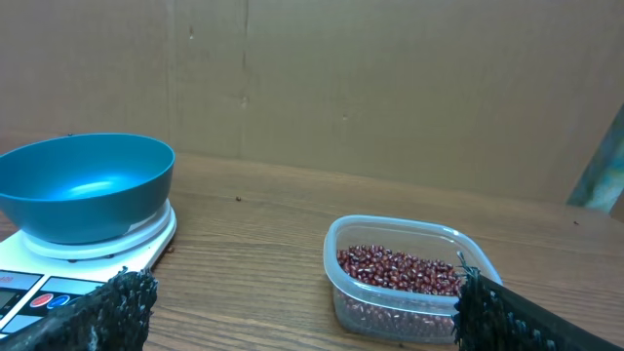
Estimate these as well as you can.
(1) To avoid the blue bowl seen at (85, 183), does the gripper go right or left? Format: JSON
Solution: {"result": "right"}
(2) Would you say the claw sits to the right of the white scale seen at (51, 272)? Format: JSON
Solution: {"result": true}
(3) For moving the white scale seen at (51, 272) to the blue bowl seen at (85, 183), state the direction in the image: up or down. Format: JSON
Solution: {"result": "up"}
